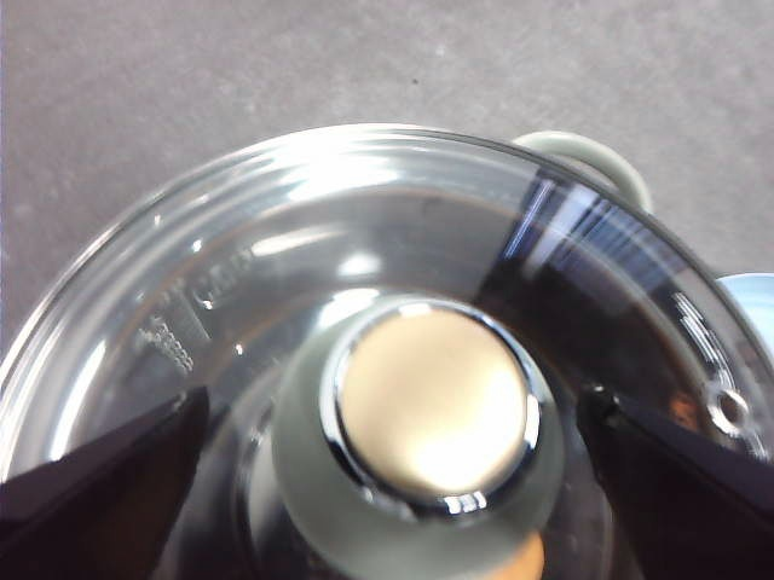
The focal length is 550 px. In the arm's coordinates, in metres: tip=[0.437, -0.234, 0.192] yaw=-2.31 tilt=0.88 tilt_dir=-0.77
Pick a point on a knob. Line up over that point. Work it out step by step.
Knob: pixel (428, 424)
Going straight down, the gripper lands at: (395, 401)
Gap right in the picture: about 0.007 m
Gap up in the picture: about -0.010 m
Picture right, in the arm's axes = (cos(yaw), sin(yaw)) = (cos(-2.31), sin(-2.31)) = (-0.674, -0.739)
Picture up, in the arm's axes = (-sin(yaw), cos(yaw)) = (0.739, -0.674)
Move = gap right * picture right + gap up * picture up = 0.007 * (-0.674, -0.739) + (-0.010) * (0.739, -0.674) = (-0.012, 0.002) m
Goal = tip + move = (0.437, -0.234) + (-0.012, 0.002) = (0.425, -0.232) m
Length of the move = sqrt((-0.012)^2 + 0.002^2) = 0.012 m
Lined up before moving (within 0.02 m)? 0.012 < 0.02, so yes
